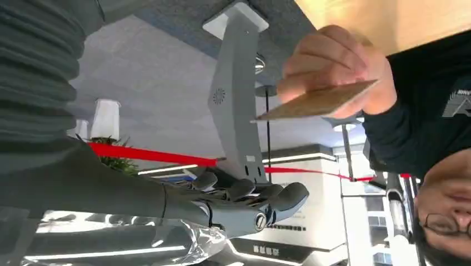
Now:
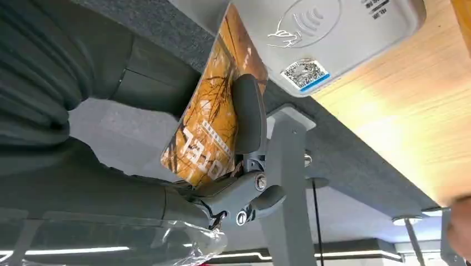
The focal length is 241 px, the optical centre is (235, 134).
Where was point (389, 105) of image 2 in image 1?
out of view
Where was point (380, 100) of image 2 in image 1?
out of view
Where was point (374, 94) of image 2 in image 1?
out of view
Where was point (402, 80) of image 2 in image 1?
out of view
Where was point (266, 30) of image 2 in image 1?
out of view
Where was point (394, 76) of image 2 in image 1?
out of view
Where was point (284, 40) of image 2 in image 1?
out of view
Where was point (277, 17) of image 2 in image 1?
out of view
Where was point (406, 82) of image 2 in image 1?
out of view
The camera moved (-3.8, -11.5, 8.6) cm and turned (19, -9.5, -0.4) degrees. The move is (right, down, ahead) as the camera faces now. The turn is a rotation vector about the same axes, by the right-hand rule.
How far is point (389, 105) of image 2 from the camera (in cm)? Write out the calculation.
Match in image 1: out of view, so can't triangulate
Depth by eye ≈ 22.6 cm
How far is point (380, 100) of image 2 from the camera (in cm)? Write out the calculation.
Match in image 1: out of view, so can't triangulate
Depth by eye ≈ 21.9 cm
